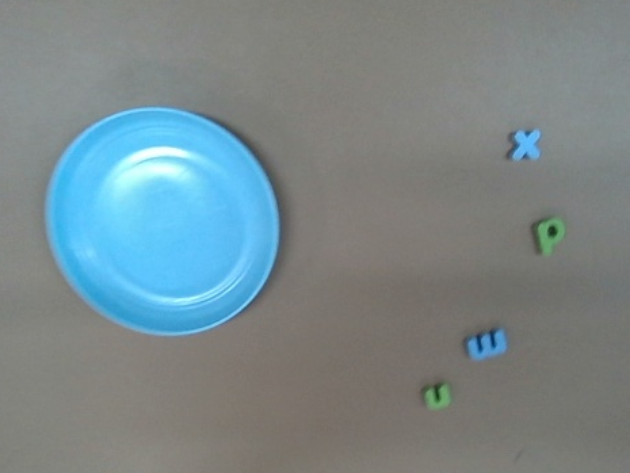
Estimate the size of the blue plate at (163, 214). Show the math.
Physical size ≈ 20.0 cm
Opposite edges: (46, 221), (278, 221)
Size in the image = 278 − 46 = 232 px
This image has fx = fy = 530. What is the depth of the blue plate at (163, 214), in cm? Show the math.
Depth = focal length × physical size ÷ size in the image = 530 × 20.0 ÷ 232 = 45.7 cm
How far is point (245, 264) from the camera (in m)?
0.488
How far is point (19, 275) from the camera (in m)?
0.493
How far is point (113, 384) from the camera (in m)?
0.533
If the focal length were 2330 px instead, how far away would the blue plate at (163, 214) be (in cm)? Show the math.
Depth = focal length × physical size ÷ size in the image = 2330 × 20.0 ÷ 232 = 200.9 cm
